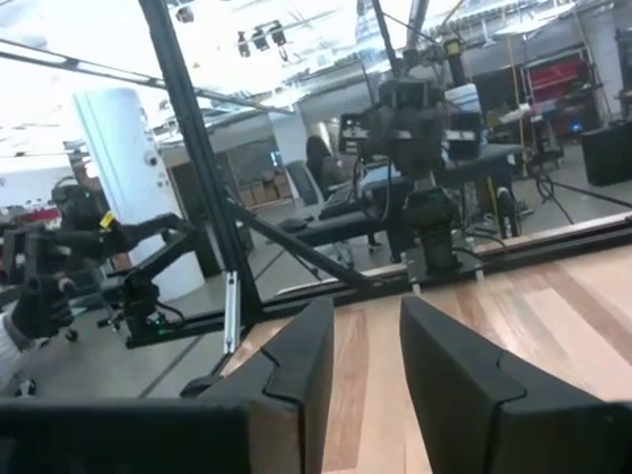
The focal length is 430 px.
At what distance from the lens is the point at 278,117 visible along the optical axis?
5124mm

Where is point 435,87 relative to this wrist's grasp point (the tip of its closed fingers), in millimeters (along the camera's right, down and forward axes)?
(149, -222, 467)

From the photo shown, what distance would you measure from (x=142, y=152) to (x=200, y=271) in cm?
133.5

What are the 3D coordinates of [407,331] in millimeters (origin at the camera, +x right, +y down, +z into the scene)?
(21, 21, 97)

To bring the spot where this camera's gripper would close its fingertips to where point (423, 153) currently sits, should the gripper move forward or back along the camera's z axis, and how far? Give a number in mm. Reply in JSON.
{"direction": "forward", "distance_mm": 448}

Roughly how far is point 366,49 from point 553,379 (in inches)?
212.29

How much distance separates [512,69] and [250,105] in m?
2.923

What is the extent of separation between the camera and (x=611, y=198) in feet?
12.143

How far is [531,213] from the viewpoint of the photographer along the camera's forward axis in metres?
3.838

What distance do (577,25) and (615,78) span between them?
665 mm

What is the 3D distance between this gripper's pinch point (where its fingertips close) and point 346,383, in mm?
436

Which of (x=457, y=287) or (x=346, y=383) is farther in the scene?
(x=457, y=287)

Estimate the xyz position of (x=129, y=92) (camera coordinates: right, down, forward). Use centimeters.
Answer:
(-177.2, -137.2, 410.3)

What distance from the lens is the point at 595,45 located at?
4.259m

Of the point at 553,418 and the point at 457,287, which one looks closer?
the point at 553,418

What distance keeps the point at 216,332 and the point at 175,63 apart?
48.8 cm

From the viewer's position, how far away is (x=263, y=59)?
5.005 m

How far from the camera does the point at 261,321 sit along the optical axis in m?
0.807

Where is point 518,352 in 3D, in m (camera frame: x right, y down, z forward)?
(0.228, 0.130, 0.472)

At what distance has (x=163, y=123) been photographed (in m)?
4.779

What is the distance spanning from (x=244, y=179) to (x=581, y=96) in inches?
149.44

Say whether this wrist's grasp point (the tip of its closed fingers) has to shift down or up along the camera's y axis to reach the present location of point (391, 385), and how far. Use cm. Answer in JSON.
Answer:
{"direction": "down", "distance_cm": 15.0}

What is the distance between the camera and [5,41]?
365.2 cm

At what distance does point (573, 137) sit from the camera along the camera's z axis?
446.4 centimetres

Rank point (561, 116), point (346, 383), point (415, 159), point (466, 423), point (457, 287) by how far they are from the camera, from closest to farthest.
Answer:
point (466, 423), point (346, 383), point (415, 159), point (457, 287), point (561, 116)

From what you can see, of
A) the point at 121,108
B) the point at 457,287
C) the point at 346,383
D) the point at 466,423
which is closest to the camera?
the point at 466,423

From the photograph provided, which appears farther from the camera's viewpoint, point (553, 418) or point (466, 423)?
point (466, 423)
